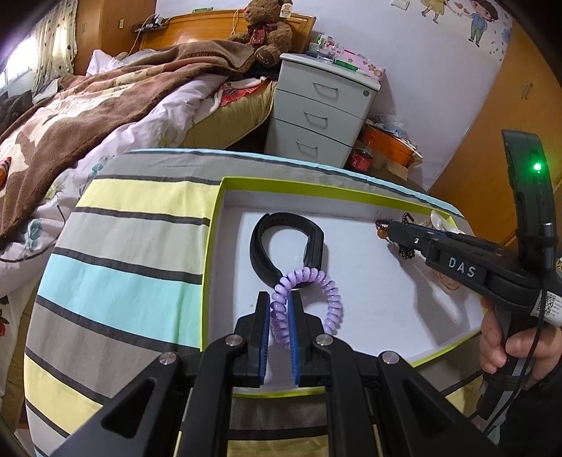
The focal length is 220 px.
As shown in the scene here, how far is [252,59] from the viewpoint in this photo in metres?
0.685

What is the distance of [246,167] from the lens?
226 mm

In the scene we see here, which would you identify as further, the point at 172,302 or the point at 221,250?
the point at 221,250

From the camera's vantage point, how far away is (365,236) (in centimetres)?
19.9

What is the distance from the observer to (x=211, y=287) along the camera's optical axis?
0.418 ft

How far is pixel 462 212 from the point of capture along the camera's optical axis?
0.721 m

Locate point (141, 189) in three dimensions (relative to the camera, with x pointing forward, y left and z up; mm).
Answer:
(182, 138, 53)

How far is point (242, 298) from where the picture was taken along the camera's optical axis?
0.466 feet

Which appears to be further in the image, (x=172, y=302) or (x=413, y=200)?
(x=413, y=200)

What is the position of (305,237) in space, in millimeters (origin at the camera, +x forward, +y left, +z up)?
(182, -23, 4)

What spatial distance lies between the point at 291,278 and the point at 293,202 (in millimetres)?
84

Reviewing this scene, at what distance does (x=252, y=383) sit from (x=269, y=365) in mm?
66

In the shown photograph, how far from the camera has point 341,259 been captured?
0.581 feet

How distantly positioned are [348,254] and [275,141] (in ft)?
2.929

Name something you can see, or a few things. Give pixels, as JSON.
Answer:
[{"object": "purple coil hair tie", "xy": [332, 299]}]

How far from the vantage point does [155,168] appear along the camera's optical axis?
20.3 centimetres

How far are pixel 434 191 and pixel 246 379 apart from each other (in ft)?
4.868

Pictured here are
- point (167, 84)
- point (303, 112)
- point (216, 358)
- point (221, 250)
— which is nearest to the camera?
point (216, 358)
